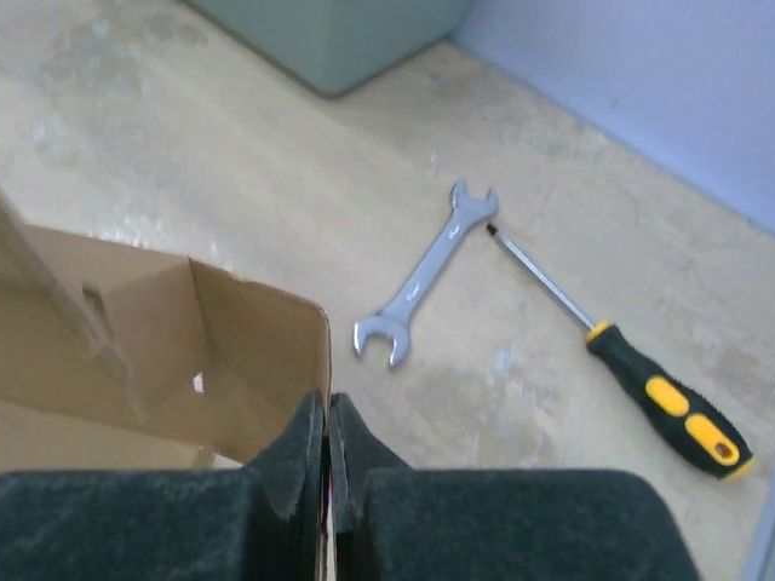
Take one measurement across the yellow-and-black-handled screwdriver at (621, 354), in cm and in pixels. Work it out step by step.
Real span ≈ 20.1 cm
Edge pixels: (489, 223), (741, 474)
Apparent span = √((741 − 489)² + (474 − 223)²) = 356 px
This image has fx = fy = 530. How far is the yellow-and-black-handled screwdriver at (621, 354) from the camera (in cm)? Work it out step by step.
Depth = focal length × real span ÷ apparent span = 530 × 20.1 ÷ 356 = 29.9 cm
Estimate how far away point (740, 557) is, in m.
0.268
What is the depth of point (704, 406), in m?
0.281
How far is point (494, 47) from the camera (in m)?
0.502
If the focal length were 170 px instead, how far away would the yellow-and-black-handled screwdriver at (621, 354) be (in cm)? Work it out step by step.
Depth = focal length × real span ÷ apparent span = 170 × 20.1 ÷ 356 = 9.6 cm
